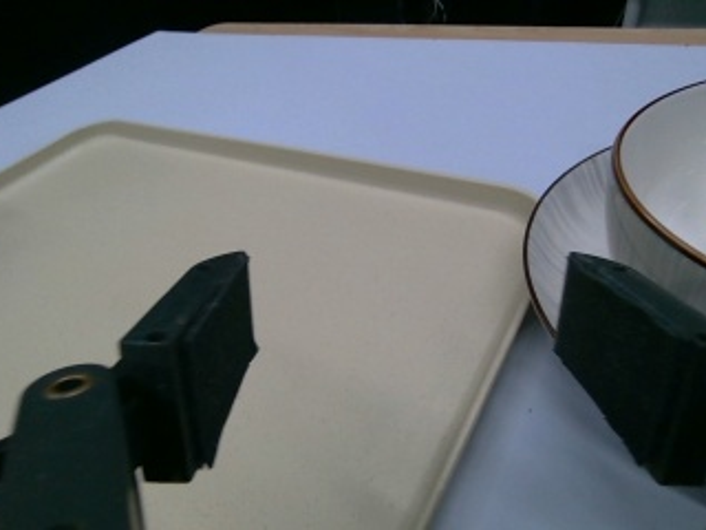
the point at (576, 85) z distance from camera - 32.5 cm
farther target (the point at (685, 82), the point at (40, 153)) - the point at (40, 153)
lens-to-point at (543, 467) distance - 14.7 cm
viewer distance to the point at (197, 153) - 34.1 cm
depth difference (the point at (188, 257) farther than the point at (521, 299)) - 6.2 cm
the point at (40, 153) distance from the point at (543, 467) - 40.2 cm
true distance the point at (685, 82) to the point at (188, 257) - 32.6 cm
